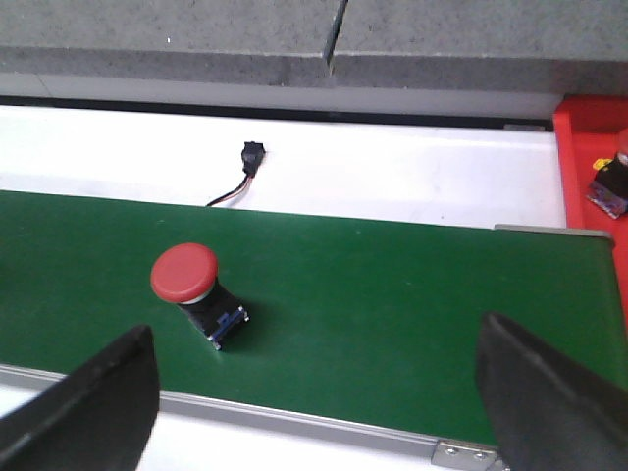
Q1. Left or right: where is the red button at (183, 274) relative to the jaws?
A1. left

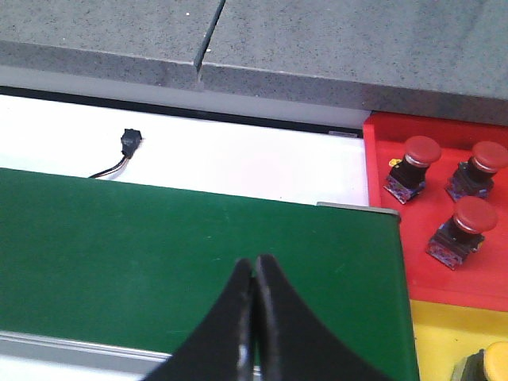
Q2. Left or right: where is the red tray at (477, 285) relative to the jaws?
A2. right

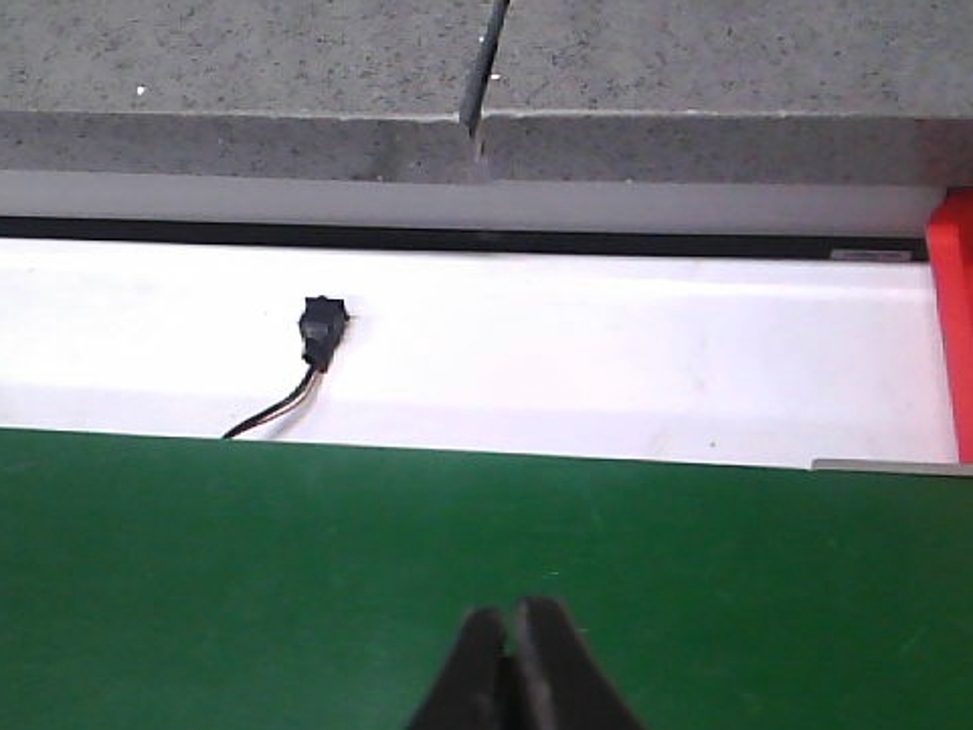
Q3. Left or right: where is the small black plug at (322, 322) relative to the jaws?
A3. left

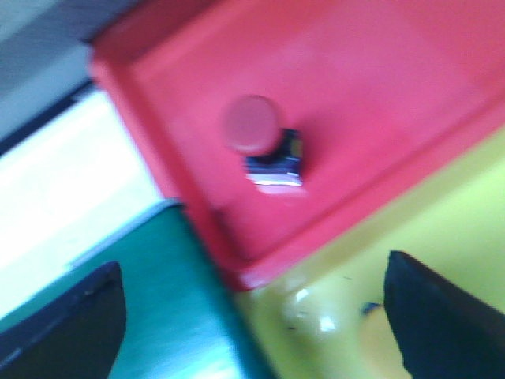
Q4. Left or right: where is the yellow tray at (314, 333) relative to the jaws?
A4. right

